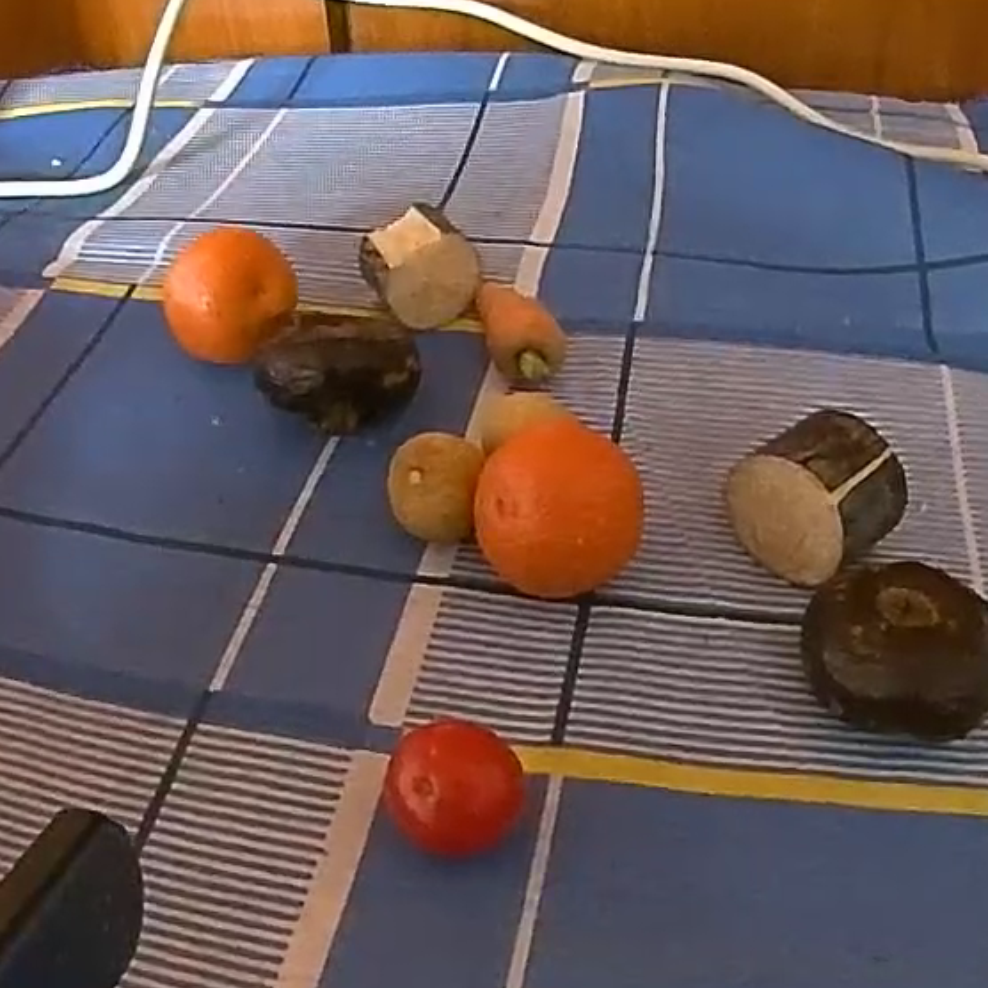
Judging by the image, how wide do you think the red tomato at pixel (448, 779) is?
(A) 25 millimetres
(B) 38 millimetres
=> A
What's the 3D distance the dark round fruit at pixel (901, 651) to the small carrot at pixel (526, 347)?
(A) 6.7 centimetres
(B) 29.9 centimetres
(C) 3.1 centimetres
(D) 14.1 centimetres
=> D
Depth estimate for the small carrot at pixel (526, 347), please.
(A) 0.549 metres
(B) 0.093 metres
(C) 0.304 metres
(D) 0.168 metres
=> C
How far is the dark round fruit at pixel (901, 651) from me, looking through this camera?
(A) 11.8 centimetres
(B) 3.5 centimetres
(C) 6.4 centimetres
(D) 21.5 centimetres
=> D
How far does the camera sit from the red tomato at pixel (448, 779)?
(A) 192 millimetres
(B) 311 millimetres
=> A
